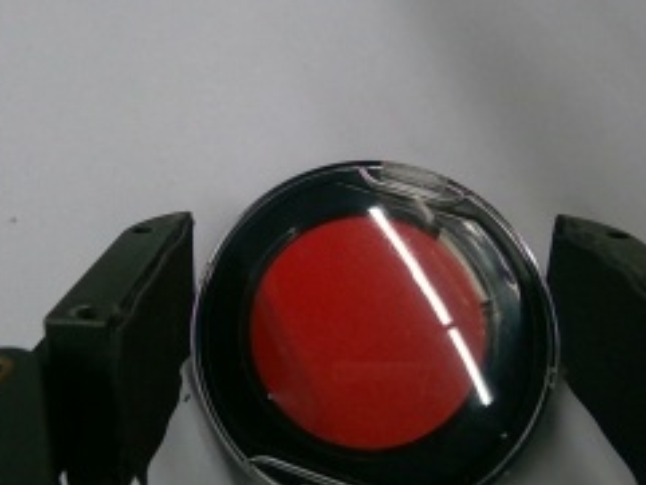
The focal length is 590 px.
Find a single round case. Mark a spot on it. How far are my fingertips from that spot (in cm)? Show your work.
Where the fingertips would meet: at (358, 242), depth ≈ 11.2 cm
Single round case: at (376, 338), depth ≈ 9.9 cm
Ahead = object depth - fingertip depth = 9.9 - 11.2 = -1.3 cm
Right of the fingertips ≈ 0.2 cm
Down from the fingertips ≈ 1.6 cm
Straight-line distance = sqrt(ahead^2 + right^2 + down^2) = sqrt((-1.3)^2 + 0.2^2 + 1.6^2) = 2.1 cm
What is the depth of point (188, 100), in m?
0.131
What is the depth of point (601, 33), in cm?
13.1
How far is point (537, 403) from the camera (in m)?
0.094
